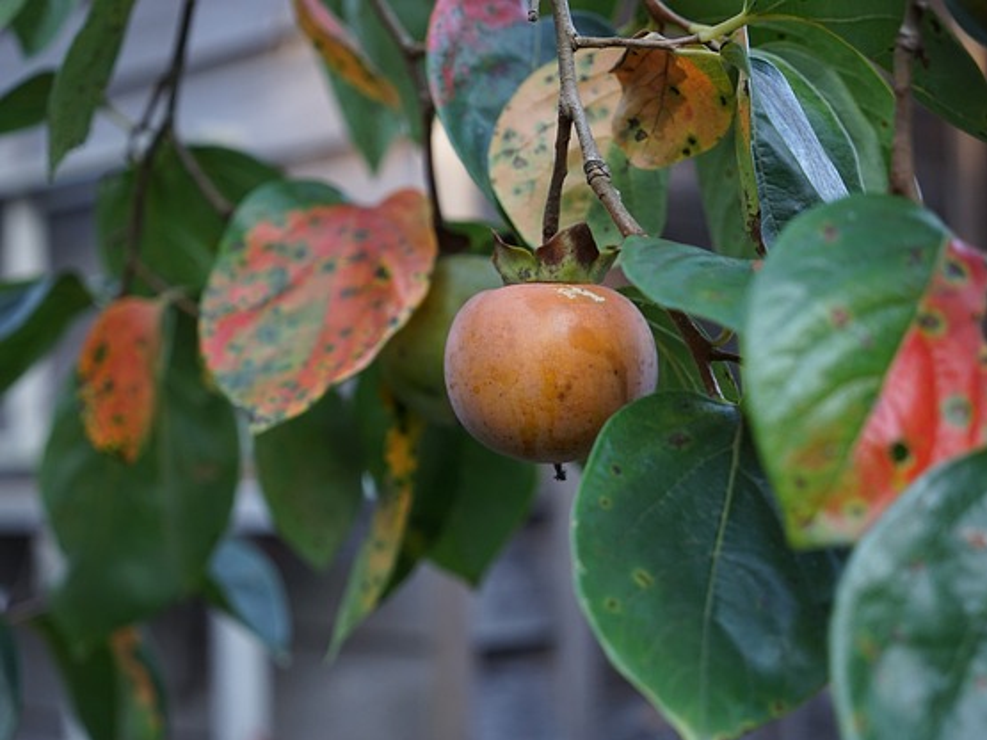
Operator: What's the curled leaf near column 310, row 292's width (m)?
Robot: 0.07
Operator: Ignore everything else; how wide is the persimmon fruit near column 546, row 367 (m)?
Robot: 0.06
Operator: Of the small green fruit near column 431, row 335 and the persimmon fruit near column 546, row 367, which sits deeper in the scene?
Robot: small green fruit
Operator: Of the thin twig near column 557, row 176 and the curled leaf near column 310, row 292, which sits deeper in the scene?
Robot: curled leaf
